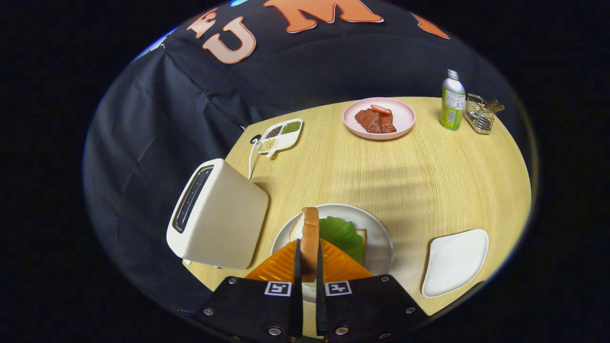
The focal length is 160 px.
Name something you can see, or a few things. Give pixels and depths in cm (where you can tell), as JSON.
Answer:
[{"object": "pink plate", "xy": [404, 116], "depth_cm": 35.2}, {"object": "wooden table", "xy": [429, 176], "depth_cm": 24.3}, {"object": "greens", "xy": [342, 235]}, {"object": "upright bread slice", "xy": [310, 233], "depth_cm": 13.0}, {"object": "white plate", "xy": [379, 233], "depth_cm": 20.7}]

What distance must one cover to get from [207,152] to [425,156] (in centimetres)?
105.1

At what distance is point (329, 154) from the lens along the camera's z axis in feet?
1.251

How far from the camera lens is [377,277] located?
0.218ft

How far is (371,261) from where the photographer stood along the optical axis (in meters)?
0.191

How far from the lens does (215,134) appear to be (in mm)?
814

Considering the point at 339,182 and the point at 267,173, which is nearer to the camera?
the point at 339,182

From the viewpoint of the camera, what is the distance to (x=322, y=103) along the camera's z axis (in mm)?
661

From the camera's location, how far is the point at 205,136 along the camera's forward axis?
2.524 feet

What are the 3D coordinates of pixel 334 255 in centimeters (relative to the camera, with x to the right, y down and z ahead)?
(1.9, 7.0, 10.7)

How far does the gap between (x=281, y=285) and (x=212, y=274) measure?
1.297 ft

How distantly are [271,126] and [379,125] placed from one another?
396 mm

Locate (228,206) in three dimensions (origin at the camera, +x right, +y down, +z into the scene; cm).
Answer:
(-14.0, 5.7, 23.9)

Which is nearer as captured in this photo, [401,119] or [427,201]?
[427,201]

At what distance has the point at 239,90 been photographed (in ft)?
2.354

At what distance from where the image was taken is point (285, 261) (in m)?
0.098

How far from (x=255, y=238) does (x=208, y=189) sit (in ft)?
0.496

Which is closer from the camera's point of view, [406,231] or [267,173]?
[406,231]
